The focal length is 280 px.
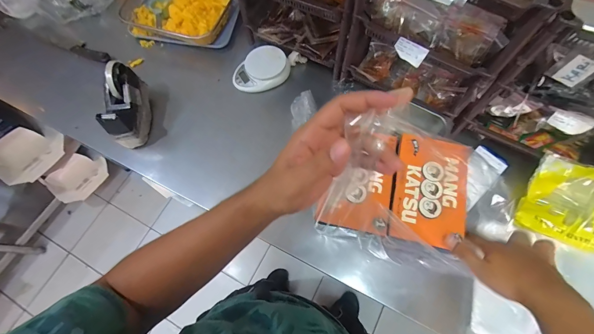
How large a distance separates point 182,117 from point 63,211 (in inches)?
52.95

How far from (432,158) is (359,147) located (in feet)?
0.77

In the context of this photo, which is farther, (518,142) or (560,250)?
(518,142)

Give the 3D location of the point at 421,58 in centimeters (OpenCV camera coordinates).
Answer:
(23.5, -20.5, 53.0)

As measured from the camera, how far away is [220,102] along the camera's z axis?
780 millimetres

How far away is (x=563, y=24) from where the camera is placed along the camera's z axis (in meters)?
0.38

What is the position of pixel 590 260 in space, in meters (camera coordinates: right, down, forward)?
(0.567, 0.180, 0.542)

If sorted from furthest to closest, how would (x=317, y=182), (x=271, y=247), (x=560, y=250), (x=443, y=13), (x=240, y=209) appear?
(x=271, y=247), (x=560, y=250), (x=443, y=13), (x=240, y=209), (x=317, y=182)

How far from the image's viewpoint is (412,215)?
42.5 cm

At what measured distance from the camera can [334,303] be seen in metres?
1.36

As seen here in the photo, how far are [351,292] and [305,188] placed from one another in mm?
1309

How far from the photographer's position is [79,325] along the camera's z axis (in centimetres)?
23.5

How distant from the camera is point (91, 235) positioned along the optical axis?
1.66 metres

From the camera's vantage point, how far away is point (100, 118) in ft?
1.98

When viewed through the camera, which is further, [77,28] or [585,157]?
[77,28]

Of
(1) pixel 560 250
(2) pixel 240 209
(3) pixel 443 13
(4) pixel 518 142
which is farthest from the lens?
(4) pixel 518 142

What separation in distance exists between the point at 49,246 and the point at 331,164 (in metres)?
2.03

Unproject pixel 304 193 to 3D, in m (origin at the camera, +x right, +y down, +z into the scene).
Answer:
(0.006, 0.022, 0.227)

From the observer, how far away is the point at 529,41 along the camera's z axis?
0.41 meters

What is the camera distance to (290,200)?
0.755 ft

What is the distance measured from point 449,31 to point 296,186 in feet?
1.61

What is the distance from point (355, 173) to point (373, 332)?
117.3 centimetres

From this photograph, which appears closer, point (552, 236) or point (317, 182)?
point (317, 182)
